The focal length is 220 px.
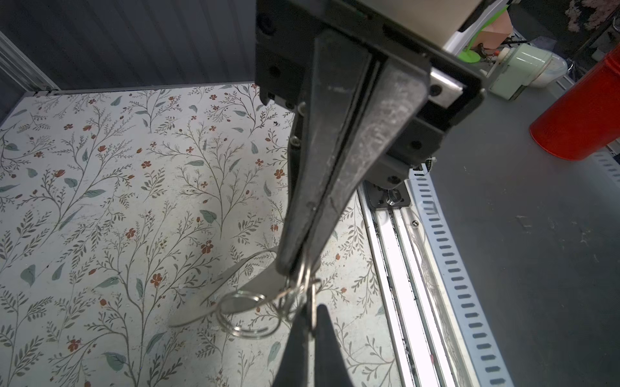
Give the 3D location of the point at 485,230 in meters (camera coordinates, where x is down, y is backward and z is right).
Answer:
(0.055, -0.349, 0.282)

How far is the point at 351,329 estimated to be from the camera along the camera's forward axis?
283mm

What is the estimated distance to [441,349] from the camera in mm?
274

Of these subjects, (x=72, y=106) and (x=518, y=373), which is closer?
(x=518, y=373)

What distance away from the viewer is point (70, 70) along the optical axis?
53.3cm

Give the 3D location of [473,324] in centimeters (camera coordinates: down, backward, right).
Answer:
(16.2, -28.7, 21.6)

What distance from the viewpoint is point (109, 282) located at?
309 millimetres

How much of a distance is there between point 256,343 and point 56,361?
0.796ft

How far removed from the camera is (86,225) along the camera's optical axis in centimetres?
34.9

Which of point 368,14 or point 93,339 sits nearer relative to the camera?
point 368,14

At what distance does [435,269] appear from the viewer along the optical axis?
0.320 metres

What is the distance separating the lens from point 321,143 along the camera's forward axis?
0.074m

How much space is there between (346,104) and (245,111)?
1.475ft

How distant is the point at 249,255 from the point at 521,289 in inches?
15.44

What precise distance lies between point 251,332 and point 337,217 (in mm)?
273

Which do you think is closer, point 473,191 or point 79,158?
point 473,191

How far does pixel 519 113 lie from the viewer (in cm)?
47.5
